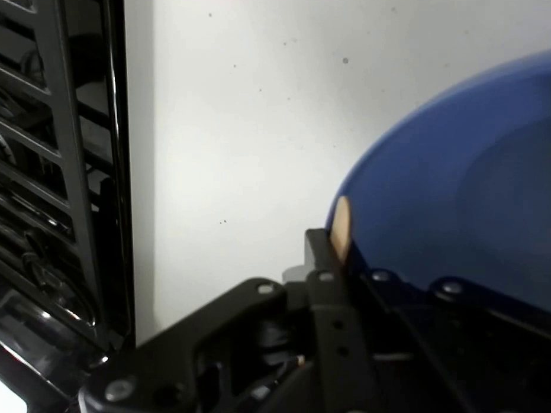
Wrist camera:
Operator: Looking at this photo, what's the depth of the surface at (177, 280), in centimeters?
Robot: roughly 39.1 cm
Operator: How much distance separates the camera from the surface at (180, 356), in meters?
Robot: roughly 0.093 m
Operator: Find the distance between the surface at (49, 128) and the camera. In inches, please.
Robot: roughly 13.3 in
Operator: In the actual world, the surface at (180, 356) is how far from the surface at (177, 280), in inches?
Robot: roughly 12.2 in
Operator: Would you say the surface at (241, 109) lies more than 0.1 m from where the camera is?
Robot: yes
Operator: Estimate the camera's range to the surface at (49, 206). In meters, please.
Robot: roughly 0.380 m
